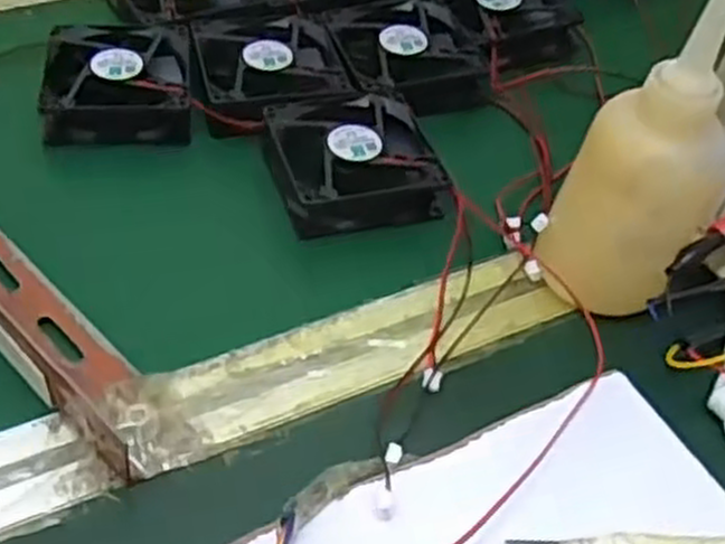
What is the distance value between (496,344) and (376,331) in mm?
54

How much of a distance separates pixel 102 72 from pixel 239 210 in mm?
107

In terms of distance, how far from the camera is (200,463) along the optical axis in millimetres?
351

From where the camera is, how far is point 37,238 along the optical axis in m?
0.449

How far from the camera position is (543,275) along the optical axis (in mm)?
436

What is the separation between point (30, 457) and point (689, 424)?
276 millimetres

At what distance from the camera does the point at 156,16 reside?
0.522 m

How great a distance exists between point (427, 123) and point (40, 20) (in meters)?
0.248

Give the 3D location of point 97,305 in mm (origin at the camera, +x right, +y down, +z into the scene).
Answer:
(-140, 17, 463)

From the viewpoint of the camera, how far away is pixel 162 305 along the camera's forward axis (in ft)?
1.589

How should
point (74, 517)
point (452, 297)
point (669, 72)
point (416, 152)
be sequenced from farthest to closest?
point (416, 152) → point (452, 297) → point (669, 72) → point (74, 517)

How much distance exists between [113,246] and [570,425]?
255 mm

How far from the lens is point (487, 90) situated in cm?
53.1

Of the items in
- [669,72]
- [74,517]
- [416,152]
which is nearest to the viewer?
[74,517]

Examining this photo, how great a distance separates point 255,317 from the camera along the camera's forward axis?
508 mm

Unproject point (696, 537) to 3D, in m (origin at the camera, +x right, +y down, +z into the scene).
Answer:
(0.121, 0.096, 0.333)

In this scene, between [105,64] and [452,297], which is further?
[105,64]

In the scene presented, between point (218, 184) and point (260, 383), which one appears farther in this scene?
point (218, 184)

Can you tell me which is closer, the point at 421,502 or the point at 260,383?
the point at 421,502

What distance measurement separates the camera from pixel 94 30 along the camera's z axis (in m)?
0.504

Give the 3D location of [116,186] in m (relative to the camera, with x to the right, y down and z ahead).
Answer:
(-0.134, -0.047, 0.479)

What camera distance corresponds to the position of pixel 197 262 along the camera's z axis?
49.5 cm

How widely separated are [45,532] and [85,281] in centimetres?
16.7
